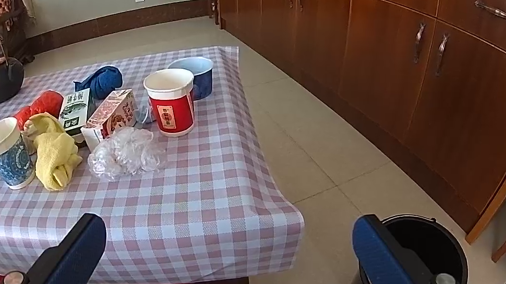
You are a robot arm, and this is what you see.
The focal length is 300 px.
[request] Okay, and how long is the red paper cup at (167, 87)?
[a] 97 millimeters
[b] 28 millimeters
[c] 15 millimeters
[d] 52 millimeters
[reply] [a] 97 millimeters
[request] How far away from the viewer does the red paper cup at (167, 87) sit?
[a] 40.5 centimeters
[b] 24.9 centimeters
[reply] [a] 40.5 centimeters
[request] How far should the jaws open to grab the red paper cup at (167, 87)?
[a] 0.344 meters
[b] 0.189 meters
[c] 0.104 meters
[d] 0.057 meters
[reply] [d] 0.057 meters
